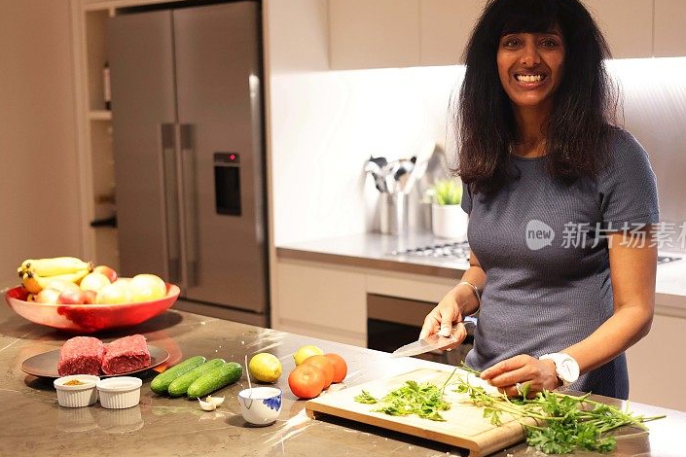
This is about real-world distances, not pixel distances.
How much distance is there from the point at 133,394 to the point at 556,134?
100cm

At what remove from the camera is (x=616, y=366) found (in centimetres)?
211

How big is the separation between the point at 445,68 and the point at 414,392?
269cm

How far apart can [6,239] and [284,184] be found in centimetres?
173

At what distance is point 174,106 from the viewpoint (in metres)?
4.10

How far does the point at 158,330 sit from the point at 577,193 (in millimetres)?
1117

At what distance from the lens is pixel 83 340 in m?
2.06

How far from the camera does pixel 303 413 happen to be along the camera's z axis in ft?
5.83

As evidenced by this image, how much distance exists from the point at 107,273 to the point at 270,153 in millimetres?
1311

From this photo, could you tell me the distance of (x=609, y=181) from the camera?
6.46ft

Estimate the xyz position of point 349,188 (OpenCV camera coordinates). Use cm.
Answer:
(3, -17, 422)

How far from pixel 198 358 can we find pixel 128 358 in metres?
0.14

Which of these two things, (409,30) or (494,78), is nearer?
(494,78)

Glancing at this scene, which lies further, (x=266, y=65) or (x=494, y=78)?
(x=266, y=65)

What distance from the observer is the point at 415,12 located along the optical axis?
145 inches

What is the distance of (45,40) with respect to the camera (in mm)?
4875

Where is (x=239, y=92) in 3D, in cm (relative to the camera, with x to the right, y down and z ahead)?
(-41, -54, 385)

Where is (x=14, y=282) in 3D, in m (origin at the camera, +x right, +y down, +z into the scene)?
(-1.07, 0.18, 3.19)

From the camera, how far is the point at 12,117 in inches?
189

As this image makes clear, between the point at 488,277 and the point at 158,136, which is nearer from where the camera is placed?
the point at 488,277

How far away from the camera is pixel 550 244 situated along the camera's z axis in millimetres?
2021
